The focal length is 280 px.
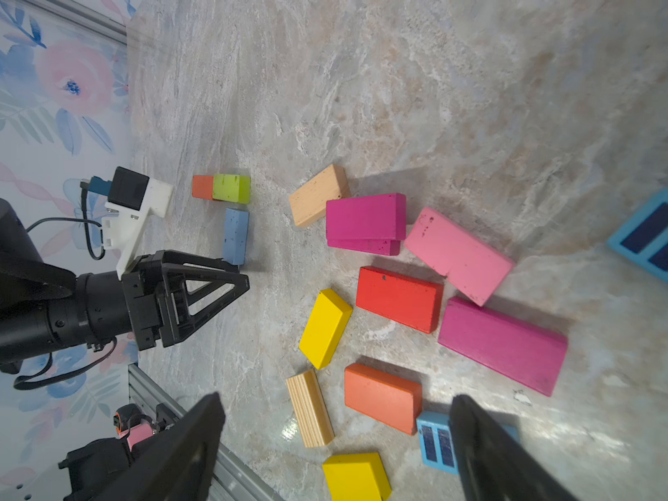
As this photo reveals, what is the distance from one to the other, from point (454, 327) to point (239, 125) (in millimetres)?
321

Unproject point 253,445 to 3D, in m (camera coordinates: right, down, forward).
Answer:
(-0.098, 0.224, 0.347)

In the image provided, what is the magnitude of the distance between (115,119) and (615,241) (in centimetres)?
88.2

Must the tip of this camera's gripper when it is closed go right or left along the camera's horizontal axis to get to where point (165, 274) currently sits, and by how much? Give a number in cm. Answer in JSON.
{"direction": "left", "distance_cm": 14.6}

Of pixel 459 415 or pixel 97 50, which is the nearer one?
pixel 459 415

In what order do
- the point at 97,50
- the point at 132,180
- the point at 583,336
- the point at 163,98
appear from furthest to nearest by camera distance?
the point at 97,50 > the point at 163,98 > the point at 132,180 > the point at 583,336

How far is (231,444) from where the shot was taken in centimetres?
38.0

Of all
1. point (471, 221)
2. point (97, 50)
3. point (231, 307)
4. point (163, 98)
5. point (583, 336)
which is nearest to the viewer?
point (583, 336)

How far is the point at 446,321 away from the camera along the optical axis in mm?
176

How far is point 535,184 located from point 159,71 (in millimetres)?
611

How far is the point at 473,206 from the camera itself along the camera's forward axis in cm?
17.7

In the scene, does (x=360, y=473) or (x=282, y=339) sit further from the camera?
(x=282, y=339)

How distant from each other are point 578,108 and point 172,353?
59.9 cm

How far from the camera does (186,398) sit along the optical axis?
0.470 metres

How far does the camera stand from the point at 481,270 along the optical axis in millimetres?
161

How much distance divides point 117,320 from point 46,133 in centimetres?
58.6

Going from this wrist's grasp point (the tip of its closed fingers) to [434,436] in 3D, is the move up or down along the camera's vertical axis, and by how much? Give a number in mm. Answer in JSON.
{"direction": "down", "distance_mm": 64}

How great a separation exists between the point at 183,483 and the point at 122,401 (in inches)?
31.97

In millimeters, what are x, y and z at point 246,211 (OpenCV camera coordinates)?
(-104, -44, 341)

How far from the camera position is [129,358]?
69.1cm

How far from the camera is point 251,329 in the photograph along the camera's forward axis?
1.122ft

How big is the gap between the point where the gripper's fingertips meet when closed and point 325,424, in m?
0.190

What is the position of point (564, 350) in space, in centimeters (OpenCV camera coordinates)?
(11.6, 4.7, 13.8)

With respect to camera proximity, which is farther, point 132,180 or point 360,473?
point 132,180

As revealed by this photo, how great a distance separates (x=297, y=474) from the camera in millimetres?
295

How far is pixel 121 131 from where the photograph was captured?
0.676 metres

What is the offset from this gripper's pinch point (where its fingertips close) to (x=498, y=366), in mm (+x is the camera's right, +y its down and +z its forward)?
(91, 11, 62)
